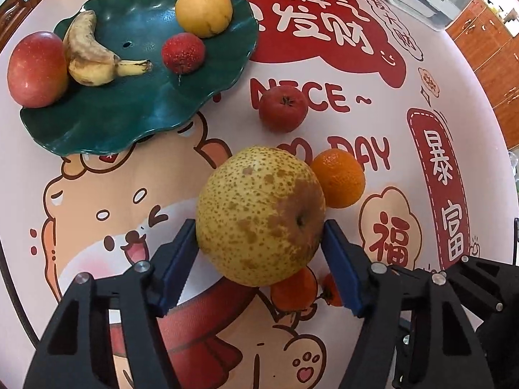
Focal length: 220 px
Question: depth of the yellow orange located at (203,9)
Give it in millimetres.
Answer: It's 144 millimetres away.

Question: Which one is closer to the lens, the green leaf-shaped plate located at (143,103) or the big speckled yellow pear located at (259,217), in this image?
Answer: That would be the big speckled yellow pear.

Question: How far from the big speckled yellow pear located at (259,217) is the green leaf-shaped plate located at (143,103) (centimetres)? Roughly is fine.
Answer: Best guess: 13 centimetres.

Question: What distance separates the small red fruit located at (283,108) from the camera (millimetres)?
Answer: It's roughly 143 millimetres from the lens.

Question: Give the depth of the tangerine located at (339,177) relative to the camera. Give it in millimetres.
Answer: It's 126 millimetres away.

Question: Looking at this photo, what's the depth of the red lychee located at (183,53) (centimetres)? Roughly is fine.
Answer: Close to 14 centimetres.

